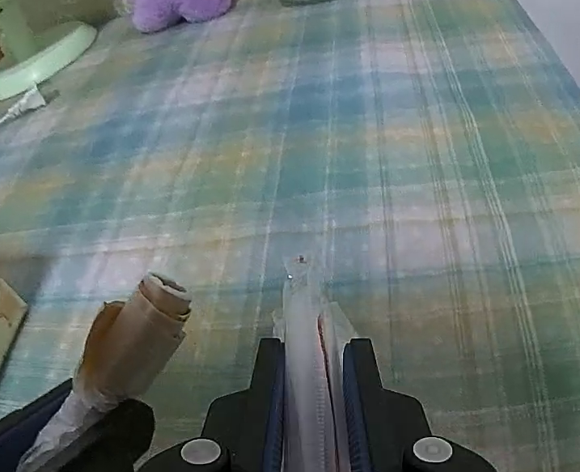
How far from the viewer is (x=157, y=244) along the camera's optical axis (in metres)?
0.282

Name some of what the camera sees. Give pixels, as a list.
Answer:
- flat clear plastic packet (313, 321)

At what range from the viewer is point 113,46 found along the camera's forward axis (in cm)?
54.0

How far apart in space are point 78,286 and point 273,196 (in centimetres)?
12.6

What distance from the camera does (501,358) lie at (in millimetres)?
187

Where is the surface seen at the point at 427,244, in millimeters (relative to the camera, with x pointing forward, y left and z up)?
(236, -67, -4)

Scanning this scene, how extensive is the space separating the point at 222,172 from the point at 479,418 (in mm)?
214

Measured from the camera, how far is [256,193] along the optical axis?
0.956 feet

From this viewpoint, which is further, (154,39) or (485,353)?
(154,39)

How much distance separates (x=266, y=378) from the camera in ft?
0.339

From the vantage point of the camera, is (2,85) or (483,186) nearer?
(483,186)

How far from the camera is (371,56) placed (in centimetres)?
37.7

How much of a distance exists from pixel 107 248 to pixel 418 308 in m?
0.186

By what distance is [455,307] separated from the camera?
210 millimetres

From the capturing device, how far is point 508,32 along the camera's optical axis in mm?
365

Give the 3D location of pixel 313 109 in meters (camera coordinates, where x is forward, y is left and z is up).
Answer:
(0.340, -0.016, 0.088)

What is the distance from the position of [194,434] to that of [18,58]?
1.887ft

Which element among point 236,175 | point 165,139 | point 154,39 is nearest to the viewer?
point 236,175
